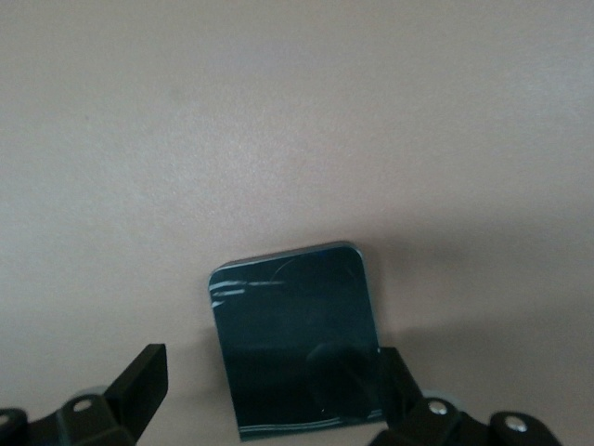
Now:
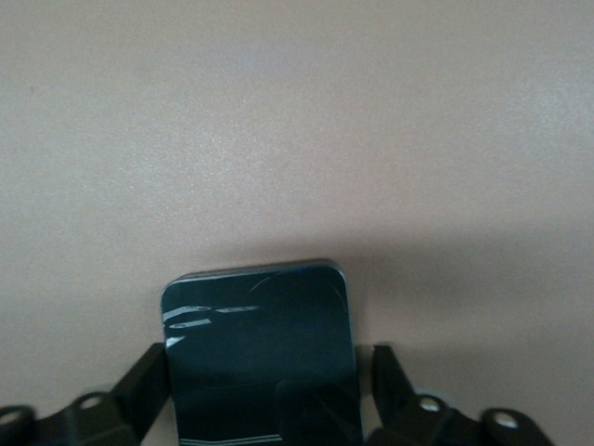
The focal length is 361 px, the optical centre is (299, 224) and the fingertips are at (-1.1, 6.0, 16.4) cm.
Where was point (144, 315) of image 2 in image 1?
[193, 300]
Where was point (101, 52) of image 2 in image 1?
[140, 81]
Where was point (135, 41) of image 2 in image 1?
[167, 68]
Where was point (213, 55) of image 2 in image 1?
[234, 74]
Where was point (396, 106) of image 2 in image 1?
[396, 103]
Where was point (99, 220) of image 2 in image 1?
[150, 223]
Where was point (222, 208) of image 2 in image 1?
[252, 204]
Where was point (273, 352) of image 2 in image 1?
[303, 326]
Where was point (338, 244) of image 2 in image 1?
[354, 228]
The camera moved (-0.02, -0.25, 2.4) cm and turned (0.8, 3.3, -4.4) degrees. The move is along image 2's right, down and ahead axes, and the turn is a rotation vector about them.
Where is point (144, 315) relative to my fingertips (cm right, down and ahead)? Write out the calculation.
In image 1: (193, 300)
Lens distortion: small
Corrected for the turn = (193, 300) rotated by (-0.8, -3.3, 4.4) degrees = (164, 297)
Disparity in x = 164 - 144 = 20 px
Pixels from centre = 164 - 299 = -135 px
Depth = (focal length × move right - pixels from centre × move ahead) / disparity = (361 × (-0.02) - (-135) × 2.4) / 20 = (-7.22 - (-324)) / 20 = 316.78 / 20 = 15.8 cm
Right of the camera = (x - centre x) × depth / focal length = (144 - 299) × 15.8 / 361 = -6.8 cm
Down from the camera = (y - centre y) × depth / focal length = (315 - 224) × 15.8 / 361 = 4.0 cm
From the fingertips = (right, down, depth) - fingertips = (-6.8, 4.0, 15.8) - (-1.1, 6.0, 16.4) = (-5.7, -2.0, -0.6) cm
Would closing now pinch that exact spot? no
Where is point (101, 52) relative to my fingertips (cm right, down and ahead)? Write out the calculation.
In image 1: (140, 81)
Lens distortion: small
Corrected for the turn = (140, 81) rotated by (-0.8, -3.3, 4.4) degrees = (127, 70)
Disparity in x = 127 - 101 = 26 px
Pixels from centre = 127 - 299 = -172 px
Depth = (focal length × move right - pixels from centre × move ahead) / disparity = (361 × (-0.02) - (-172) × 2.4) / 26 = (-7.22 - (-412.8)) / 26 = 405.58 / 26 = 15.6 cm
Right of the camera ≈ -8.7 cm
Down from the camera ≈ -7.5 cm
From the fingertips = (right, down, depth) - fingertips = (-8.7, -7.5, 15.6) - (-1.1, 6.0, 16.4) = (-7.6, -13.5, -0.8) cm
Would closing now pinch that exact spot? no
